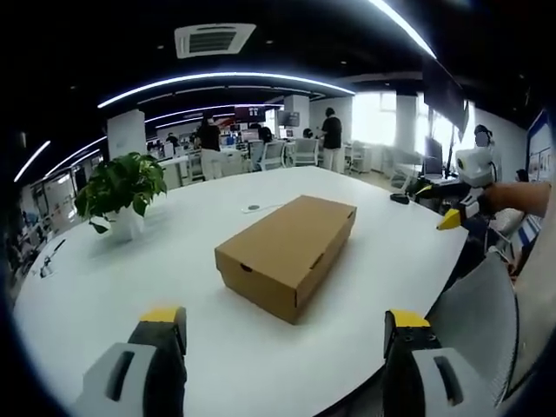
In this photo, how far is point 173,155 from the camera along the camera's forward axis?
4170 millimetres

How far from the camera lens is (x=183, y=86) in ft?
9.882

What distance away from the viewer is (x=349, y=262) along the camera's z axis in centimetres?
38.5

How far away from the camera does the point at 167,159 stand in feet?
13.062

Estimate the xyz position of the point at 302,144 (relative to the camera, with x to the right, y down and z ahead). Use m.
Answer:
(0.288, -1.487, 3.086)

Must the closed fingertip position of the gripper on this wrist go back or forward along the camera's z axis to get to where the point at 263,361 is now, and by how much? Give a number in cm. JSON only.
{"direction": "forward", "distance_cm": 7.7}

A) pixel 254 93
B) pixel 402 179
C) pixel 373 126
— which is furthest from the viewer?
pixel 254 93

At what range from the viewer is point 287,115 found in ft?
10.798

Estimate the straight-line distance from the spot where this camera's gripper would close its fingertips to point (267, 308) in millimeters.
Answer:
176

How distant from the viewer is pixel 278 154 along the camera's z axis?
8.954ft

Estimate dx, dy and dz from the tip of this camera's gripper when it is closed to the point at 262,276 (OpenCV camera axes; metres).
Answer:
(-0.029, 0.016, 0.111)

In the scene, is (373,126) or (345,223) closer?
(345,223)

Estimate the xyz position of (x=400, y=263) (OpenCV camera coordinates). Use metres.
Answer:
(0.269, 0.088, 0.370)

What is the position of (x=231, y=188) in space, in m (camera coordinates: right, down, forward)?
(-0.280, -0.194, 0.882)

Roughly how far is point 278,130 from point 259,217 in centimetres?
350.5

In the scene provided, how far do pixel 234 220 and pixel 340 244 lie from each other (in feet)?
1.160

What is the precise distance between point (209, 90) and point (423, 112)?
18.493 feet

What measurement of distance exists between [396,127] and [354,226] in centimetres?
459.3

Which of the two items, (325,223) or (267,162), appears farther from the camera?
(267,162)

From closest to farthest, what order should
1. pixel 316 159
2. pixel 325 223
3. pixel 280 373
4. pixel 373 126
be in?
1. pixel 280 373
2. pixel 325 223
3. pixel 316 159
4. pixel 373 126

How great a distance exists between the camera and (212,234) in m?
0.496

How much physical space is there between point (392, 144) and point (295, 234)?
4.795 m

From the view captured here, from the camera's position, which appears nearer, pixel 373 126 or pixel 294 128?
pixel 294 128

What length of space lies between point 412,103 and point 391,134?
1.063 meters

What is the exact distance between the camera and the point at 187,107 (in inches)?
172.58

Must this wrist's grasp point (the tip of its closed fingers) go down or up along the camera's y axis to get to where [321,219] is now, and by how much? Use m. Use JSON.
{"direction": "up", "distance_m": 0.065}

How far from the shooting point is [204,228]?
1.739ft
